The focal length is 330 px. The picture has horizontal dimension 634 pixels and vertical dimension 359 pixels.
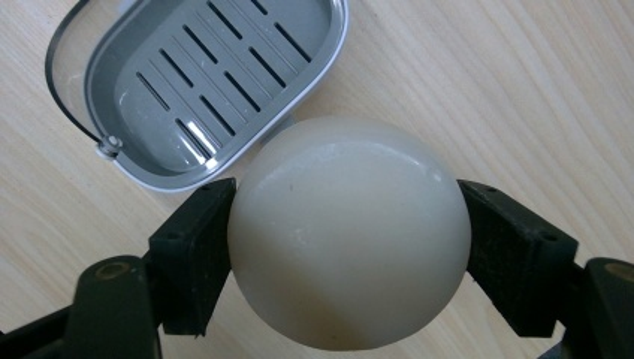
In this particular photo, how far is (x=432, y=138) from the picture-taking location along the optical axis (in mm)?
198

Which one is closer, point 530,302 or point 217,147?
point 530,302

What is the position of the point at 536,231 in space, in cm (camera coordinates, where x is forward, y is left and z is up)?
(6.8, -4.6, -1.1)

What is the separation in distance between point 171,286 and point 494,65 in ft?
0.669

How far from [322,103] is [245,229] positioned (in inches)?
4.98

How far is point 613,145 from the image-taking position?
0.203 meters

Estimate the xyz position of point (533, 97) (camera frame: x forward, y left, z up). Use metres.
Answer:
(0.195, -0.131, 0.049)

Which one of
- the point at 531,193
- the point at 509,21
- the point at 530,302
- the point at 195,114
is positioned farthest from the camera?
the point at 531,193

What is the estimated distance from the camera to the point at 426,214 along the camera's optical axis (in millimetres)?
77

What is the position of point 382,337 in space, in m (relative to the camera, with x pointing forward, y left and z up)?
(0.083, -0.017, -0.041)

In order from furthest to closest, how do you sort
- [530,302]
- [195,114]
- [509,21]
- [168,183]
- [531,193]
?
[531,193]
[509,21]
[195,114]
[168,183]
[530,302]

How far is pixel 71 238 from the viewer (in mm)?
201

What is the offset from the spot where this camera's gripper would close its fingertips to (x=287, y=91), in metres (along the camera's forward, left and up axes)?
(0.041, 0.022, 0.048)

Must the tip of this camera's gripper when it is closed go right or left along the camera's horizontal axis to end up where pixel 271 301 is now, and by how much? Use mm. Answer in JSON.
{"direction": "left", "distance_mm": 20}

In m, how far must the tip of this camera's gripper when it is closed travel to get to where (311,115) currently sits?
0.092

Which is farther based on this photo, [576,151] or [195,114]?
[576,151]

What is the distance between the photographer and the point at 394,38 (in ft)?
0.611

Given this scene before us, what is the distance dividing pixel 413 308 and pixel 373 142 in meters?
0.043

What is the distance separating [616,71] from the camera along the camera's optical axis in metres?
0.194

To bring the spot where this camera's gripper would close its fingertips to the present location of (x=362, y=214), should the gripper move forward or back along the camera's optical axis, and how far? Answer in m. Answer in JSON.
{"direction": "back", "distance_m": 0.036}

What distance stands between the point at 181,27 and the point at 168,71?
0.073 feet

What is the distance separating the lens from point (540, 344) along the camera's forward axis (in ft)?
0.747

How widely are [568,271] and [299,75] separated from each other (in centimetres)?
12.6

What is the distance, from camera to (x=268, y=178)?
7.7 cm

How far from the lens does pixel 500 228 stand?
0.249 ft

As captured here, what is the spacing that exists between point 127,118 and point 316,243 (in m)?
0.138

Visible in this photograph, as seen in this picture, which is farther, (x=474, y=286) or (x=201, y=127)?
(x=474, y=286)
